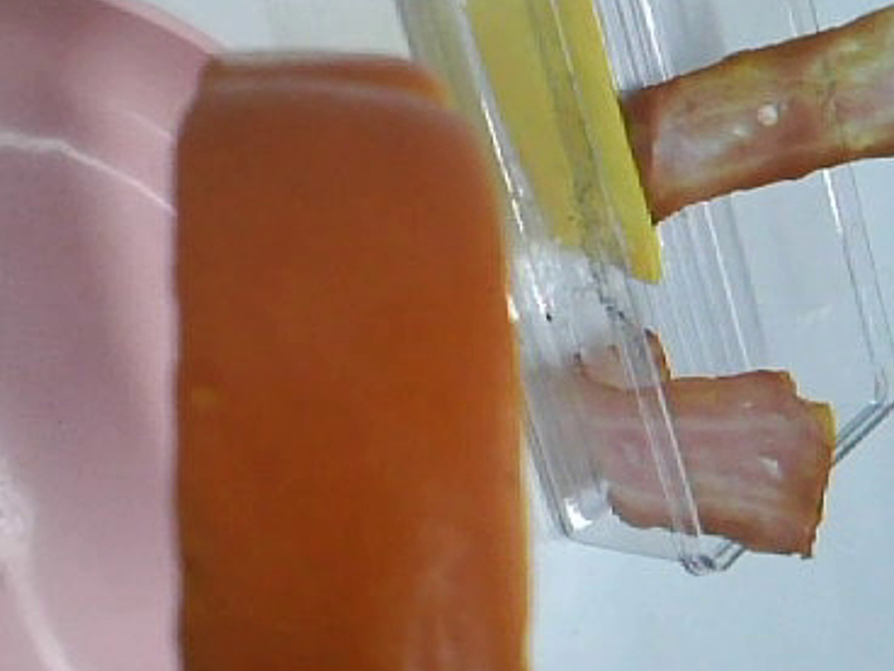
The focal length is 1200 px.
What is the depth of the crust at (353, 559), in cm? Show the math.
Actual size ≈ 2.0 cm
Edges: (180, 559), (528, 559)
Size in pixels = 528 - 180 = 348 px
Distance from the camera = focal length × actual size / size in pixels = 1200 × 2.0 / 348 = 6.9 cm
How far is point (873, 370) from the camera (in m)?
0.41
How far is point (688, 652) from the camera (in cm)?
40.8
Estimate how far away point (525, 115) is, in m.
0.31
